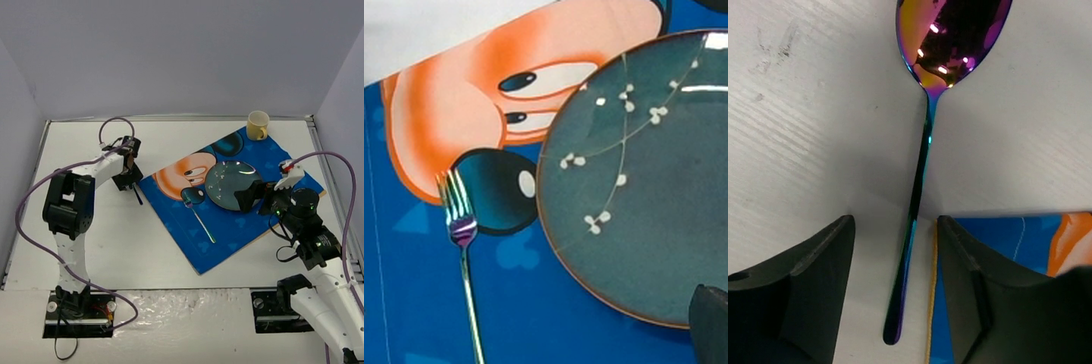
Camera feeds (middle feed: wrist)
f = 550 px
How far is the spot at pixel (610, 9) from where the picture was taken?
approximately 471mm

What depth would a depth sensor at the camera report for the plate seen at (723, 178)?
approximately 367mm

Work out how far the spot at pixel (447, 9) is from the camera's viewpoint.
approximately 536mm

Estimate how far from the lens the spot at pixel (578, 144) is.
approximately 400mm

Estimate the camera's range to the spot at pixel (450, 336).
approximately 380mm

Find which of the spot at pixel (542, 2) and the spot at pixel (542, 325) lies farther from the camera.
the spot at pixel (542, 2)

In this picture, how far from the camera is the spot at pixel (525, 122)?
approximately 442mm

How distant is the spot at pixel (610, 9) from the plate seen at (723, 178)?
approximately 186mm

